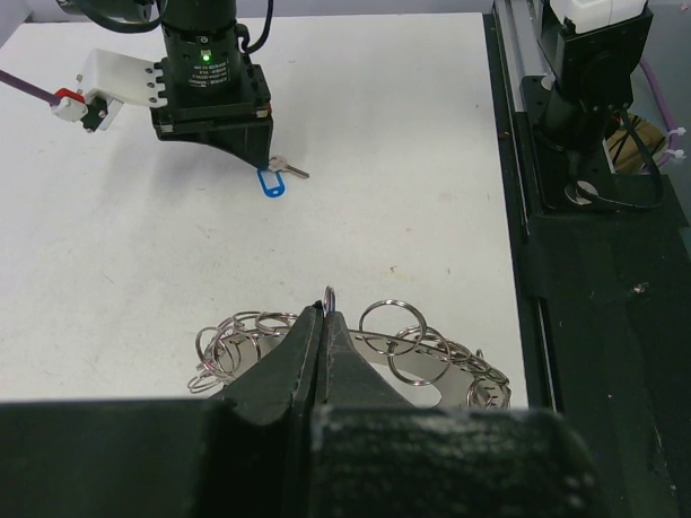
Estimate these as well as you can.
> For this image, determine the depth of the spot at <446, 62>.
roughly 22.2 in
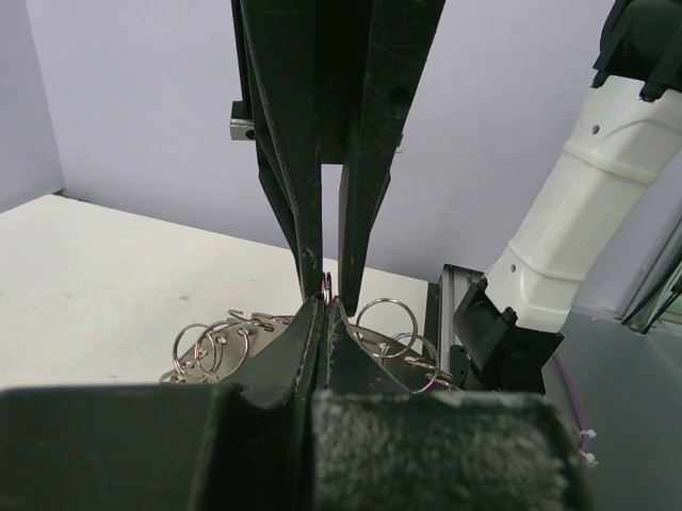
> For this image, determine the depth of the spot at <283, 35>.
roughly 4.9 in
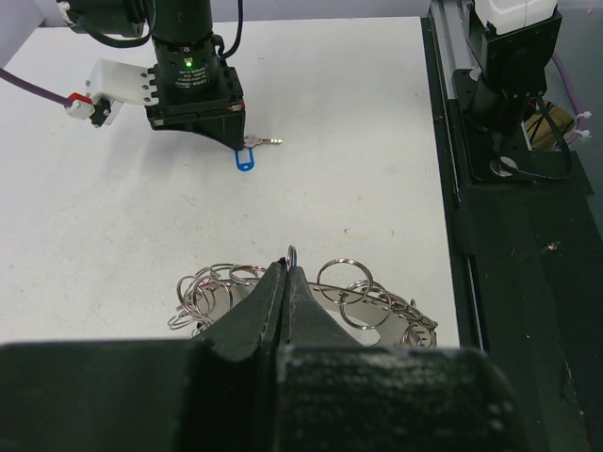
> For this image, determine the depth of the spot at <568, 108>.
roughly 18.9 in
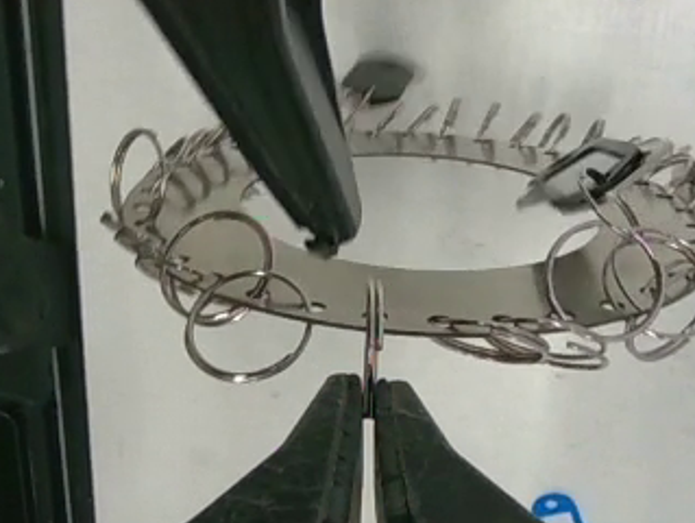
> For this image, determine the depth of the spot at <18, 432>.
roughly 17.1 in
